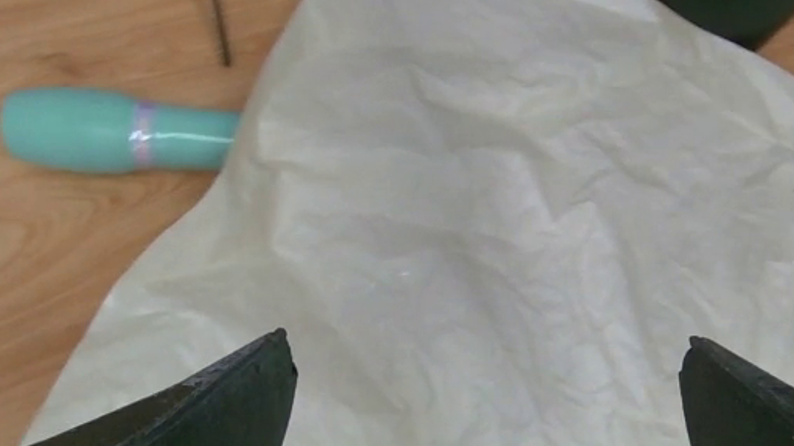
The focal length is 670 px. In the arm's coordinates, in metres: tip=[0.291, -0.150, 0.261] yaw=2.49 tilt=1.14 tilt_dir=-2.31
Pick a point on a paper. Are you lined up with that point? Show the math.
Paper: pixel (538, 187)
Where the gripper would land if lowered straight down: (404, 395)
Error right in the image: about 0.078 m
Error up in the image: about 0.131 m
Image right, in the arm's axes = (cos(yaw), sin(yaw)) = (cos(2.49), sin(2.49)) = (-0.795, 0.606)
Image up, in the arm's axes = (-sin(yaw), cos(yaw)) = (-0.606, -0.795)
Move = error right * image right + error up * image up = 0.078 * (-0.795, 0.606) + 0.131 * (-0.606, -0.795) = (-0.141, -0.057) m
Target = tip + move = (0.291, -0.150) + (-0.141, -0.057) = (0.150, -0.207) m
Length of the move = sqrt((-0.141)^2 + (-0.057)^2) = 0.152 m
Lined up (within 0.02 m)? 0.152 >= 0.02, so no
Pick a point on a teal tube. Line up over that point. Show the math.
Teal tube: pixel (86, 129)
Where the gripper would land if lowered straight down: (404, 395)
Error right in the image: about -0.171 m
Error up in the image: about 0.127 m
Image right, in the arm's axes = (cos(yaw), sin(yaw)) = (cos(2.49), sin(2.49)) = (-0.795, 0.606)
Image up, in the arm's axes = (-sin(yaw), cos(yaw)) = (-0.606, -0.795)
Move = error right * image right + error up * image up = -0.171 * (-0.795, 0.606) + 0.127 * (-0.606, -0.795) = (0.059, -0.205) m
Target = tip + move = (0.291, -0.150) + (0.059, -0.205) = (0.350, -0.355) m
Length of the move = sqrt(0.059^2 + (-0.205)^2) = 0.213 m
Lined up before the move (within 0.02 m)? 0.213 >= 0.02, so no
